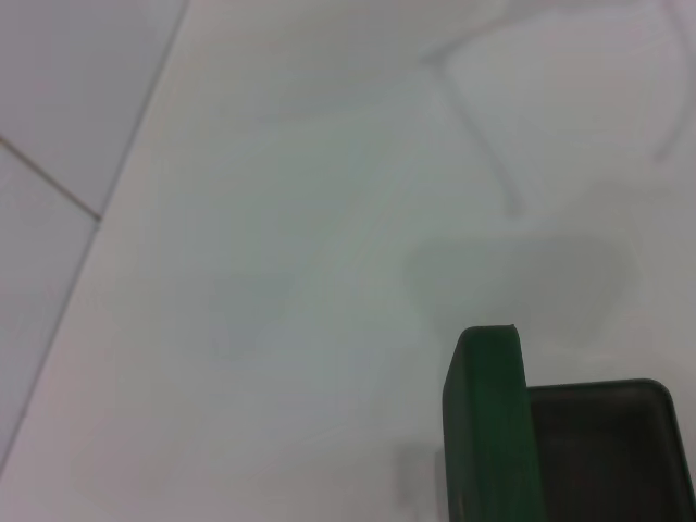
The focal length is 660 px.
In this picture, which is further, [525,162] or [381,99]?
[381,99]

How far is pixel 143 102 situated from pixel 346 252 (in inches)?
9.56

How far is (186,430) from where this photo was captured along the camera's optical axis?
357 millimetres

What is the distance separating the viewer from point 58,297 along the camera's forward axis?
436 mm

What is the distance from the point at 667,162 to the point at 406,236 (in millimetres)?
131

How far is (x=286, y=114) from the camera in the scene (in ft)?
1.49

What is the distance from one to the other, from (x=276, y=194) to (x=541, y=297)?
182 mm

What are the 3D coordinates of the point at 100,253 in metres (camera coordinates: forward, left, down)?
(0.458, 0.165, -0.007)

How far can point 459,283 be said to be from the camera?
1.092ft

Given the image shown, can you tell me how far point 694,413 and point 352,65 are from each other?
30.1 centimetres

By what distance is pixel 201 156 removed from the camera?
46.8cm

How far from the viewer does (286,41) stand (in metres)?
0.49

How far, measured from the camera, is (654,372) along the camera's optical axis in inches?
10.81

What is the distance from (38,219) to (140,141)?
11.2 cm

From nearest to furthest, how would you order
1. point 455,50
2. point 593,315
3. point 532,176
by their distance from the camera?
1. point 593,315
2. point 532,176
3. point 455,50

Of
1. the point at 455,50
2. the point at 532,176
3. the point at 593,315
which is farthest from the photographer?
the point at 455,50

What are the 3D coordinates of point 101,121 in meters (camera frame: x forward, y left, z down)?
(0.473, 0.169, -0.102)

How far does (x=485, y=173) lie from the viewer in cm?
36.0

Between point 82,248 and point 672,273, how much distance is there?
0.36 m

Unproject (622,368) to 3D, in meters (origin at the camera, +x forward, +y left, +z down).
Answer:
(0.280, -0.118, 0.044)

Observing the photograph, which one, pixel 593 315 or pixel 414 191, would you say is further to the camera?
pixel 414 191

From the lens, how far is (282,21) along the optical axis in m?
0.51

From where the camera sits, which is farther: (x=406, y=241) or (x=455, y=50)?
(x=455, y=50)
